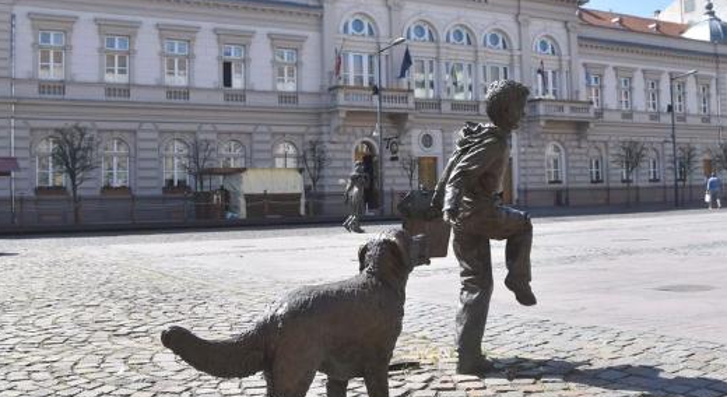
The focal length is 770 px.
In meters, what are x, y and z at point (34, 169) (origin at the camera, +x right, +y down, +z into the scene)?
(-13.44, -1.19, 31.82)

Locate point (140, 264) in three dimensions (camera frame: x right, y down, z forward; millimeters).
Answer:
(-3964, 1176, 13864)

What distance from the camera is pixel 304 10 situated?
3753 cm

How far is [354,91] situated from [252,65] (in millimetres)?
5020

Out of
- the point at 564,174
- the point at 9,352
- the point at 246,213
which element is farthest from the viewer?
the point at 564,174

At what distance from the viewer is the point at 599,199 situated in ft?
149

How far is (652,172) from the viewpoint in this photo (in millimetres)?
48864

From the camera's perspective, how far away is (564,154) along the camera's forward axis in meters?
44.9

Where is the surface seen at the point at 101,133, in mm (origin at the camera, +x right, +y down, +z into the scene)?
(-11200, -2797, 33144)

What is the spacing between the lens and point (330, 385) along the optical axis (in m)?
3.95

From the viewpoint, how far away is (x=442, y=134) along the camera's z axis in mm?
40892

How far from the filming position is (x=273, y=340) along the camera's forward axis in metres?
3.34

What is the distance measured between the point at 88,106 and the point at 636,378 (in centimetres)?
3141

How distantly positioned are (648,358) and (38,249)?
668 inches

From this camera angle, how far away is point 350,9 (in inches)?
1520

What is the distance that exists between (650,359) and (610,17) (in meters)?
53.9

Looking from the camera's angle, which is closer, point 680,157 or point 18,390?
point 18,390

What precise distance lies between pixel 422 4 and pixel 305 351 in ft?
128

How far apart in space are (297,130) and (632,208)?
1763cm

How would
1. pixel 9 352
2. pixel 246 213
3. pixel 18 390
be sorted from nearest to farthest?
pixel 18 390 < pixel 9 352 < pixel 246 213

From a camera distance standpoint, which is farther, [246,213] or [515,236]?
[246,213]

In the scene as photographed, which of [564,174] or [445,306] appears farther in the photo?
[564,174]

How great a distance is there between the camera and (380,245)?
12.3 ft
